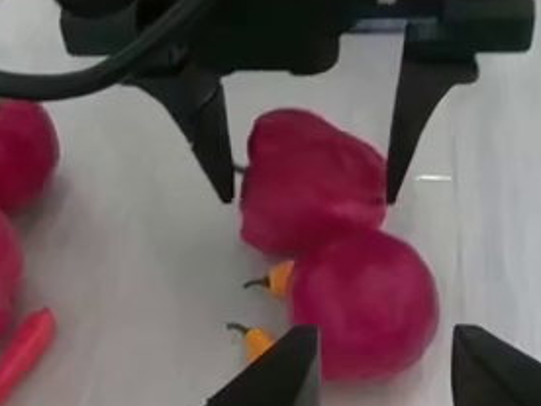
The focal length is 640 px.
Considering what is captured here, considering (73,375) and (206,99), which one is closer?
(206,99)

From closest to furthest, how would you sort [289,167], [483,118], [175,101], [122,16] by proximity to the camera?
[122,16]
[175,101]
[289,167]
[483,118]

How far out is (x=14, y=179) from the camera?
33.4 cm

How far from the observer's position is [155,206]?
0.362 m

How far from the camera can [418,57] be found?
9.55 inches

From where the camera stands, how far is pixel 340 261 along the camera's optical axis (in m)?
0.262

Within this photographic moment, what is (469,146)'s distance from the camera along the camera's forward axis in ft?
1.214

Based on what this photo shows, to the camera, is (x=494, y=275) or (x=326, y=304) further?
(x=494, y=275)

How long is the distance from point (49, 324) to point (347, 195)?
155 mm

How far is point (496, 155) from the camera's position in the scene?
36.3 cm

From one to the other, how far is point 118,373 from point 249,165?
11.6cm

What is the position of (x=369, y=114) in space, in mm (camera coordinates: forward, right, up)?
(393, 62, 54)

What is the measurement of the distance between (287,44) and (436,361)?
0.550 feet

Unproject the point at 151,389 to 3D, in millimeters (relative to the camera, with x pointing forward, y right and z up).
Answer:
(295, -54, -86)

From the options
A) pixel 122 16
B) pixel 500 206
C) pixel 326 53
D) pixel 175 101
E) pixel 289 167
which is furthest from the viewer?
pixel 500 206

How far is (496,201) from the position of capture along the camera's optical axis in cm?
34.3

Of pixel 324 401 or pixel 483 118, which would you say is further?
pixel 483 118

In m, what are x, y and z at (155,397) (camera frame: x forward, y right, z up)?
(0.293, -0.052, -0.089)

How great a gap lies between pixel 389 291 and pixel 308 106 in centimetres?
17.7

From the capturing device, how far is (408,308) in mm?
253

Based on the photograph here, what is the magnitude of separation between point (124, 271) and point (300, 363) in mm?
262

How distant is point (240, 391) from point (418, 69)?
0.193 metres

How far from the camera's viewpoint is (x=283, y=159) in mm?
298
